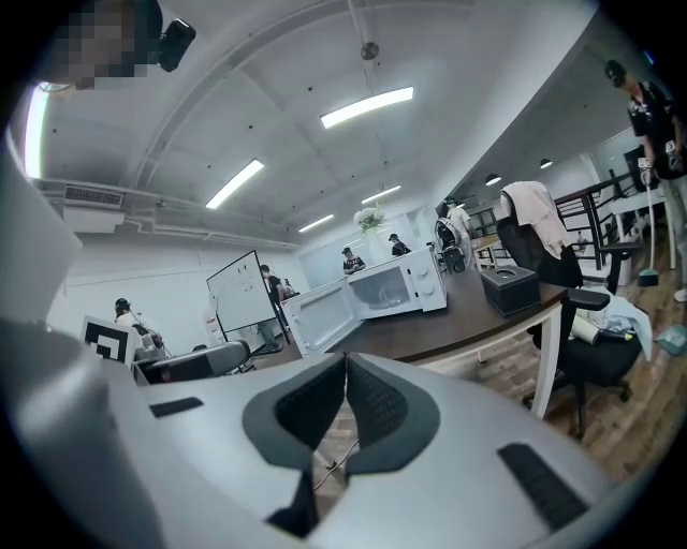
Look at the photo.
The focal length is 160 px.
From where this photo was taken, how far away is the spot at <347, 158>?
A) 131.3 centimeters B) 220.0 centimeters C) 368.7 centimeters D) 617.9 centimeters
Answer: C
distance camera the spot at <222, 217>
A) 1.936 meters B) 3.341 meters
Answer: B
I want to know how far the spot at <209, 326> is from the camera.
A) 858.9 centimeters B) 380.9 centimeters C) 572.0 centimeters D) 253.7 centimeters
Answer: D
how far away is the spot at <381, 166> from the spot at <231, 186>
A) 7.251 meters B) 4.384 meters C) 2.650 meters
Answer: B
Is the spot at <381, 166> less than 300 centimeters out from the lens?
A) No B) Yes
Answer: A
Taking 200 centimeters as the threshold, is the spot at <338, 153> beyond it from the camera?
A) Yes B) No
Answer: A
